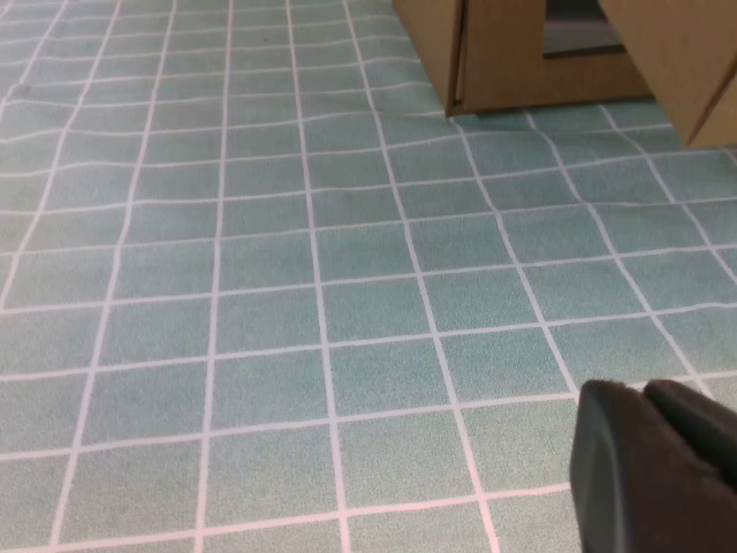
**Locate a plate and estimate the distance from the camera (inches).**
No plate visible

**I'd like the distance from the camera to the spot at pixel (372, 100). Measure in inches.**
18.0

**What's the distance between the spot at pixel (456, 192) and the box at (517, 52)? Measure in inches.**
4.0

